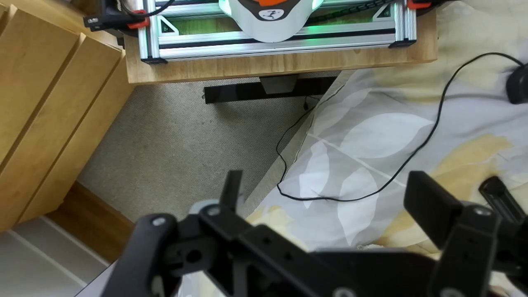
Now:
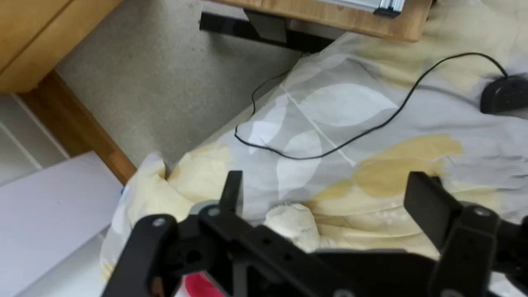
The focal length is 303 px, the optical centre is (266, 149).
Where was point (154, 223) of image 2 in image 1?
on the gripper
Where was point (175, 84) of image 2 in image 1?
[193, 160]
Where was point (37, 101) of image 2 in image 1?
[65, 215]
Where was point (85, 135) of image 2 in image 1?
[118, 235]
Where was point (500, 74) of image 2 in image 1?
[516, 65]
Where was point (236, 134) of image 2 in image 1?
[282, 192]
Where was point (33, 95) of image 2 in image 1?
[60, 211]
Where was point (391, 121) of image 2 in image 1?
[432, 137]
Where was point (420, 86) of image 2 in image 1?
[447, 97]
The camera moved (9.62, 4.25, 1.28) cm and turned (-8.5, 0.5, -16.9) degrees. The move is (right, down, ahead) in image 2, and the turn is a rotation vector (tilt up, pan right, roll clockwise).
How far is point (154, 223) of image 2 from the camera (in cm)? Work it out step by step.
Match in image 1: it moves with the camera, so can't triangulate
Depth ~ 10.4 cm
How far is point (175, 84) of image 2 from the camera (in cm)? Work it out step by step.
Match in image 1: (193, 160)
Lens distortion: small
With the camera's turn undone = (193, 160) rotated by (8.5, -0.5, 16.9) degrees = (196, 93)
Parallax in x = 196 - 175 = 21 px
Pixels from centre = 196 - 266 = -70 px
Depth = (focal length * move right - pixels from centre * move ahead) / parallax = (303 * 9.62 - (-70) * 1.28) / 21 = (2914.86 - (-89.6)) / 21 = 3004.46 / 21 = 143.1 cm
